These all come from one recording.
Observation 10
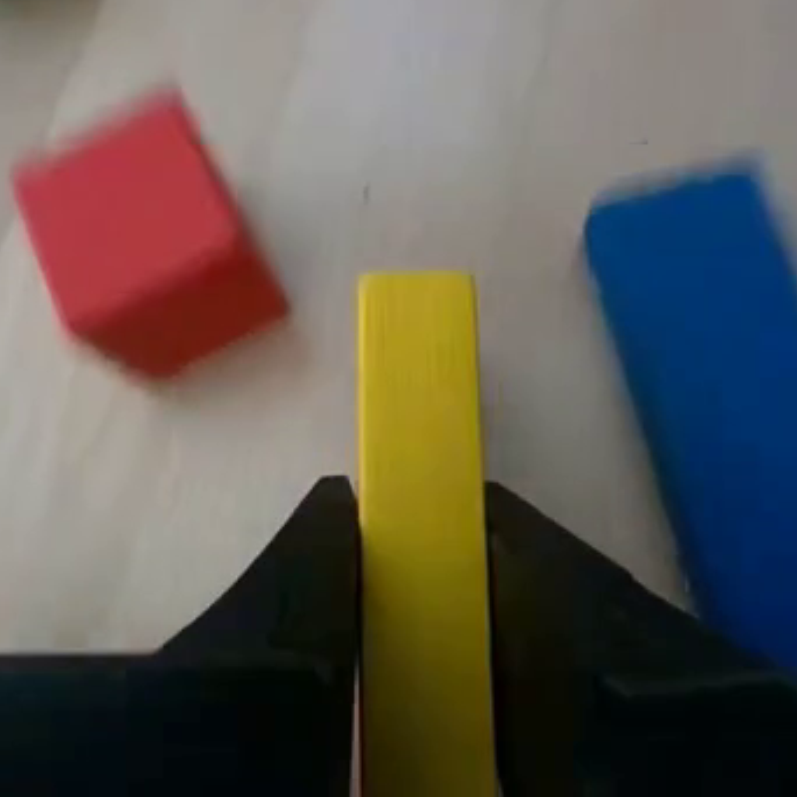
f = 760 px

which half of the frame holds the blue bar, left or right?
Right
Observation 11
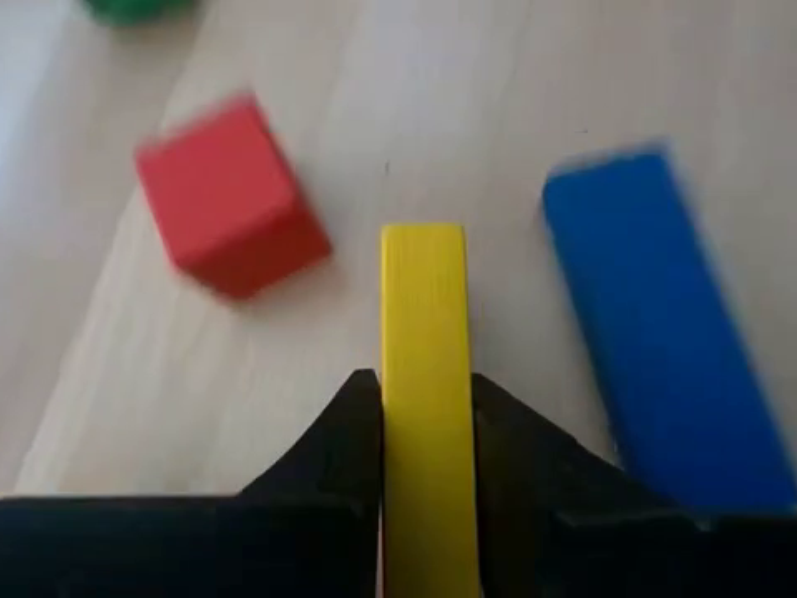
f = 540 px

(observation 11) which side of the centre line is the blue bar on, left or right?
Right
